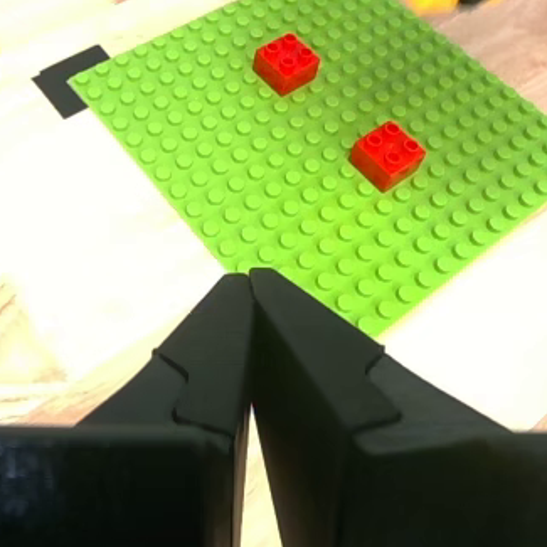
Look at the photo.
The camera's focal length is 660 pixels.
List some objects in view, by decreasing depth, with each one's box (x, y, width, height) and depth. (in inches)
- red toy brick: [254, 34, 66, 62]; 17.6 in
- red toy brick: [352, 121, 74, 71]; 15.7 in

